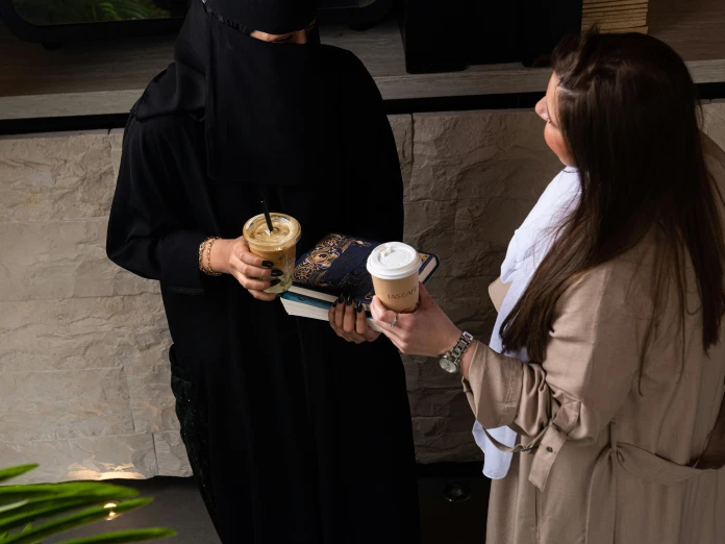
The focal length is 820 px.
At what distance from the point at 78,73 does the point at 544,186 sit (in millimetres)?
1263

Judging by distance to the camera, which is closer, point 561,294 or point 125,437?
point 561,294

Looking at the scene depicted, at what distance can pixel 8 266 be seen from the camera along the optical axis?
7.43 feet

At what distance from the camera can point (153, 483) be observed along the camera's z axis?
275 centimetres

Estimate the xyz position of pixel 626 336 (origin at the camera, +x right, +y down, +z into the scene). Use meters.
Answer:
(0.41, 0.10, 1.28)

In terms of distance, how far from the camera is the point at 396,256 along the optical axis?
1.36 metres

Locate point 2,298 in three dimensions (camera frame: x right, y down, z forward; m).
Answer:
(-1.02, 0.08, 2.32)

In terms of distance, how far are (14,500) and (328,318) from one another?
773mm

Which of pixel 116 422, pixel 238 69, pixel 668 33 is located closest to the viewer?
pixel 238 69

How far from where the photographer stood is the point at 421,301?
1.46 m

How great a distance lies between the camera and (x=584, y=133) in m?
1.21

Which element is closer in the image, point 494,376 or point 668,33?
point 494,376

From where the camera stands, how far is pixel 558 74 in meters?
1.26

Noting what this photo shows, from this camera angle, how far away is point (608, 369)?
1.29m

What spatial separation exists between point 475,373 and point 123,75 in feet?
4.23

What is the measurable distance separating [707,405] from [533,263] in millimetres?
392

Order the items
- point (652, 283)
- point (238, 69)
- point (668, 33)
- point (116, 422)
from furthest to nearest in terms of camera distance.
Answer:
1. point (116, 422)
2. point (668, 33)
3. point (238, 69)
4. point (652, 283)

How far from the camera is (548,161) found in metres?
2.17

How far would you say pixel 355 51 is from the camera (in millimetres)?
2182

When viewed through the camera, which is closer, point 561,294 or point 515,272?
point 561,294

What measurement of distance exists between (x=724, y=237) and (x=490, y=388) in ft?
1.48

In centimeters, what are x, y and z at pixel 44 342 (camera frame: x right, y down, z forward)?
(-94, 21, 241)

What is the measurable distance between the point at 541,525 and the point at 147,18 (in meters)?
1.55
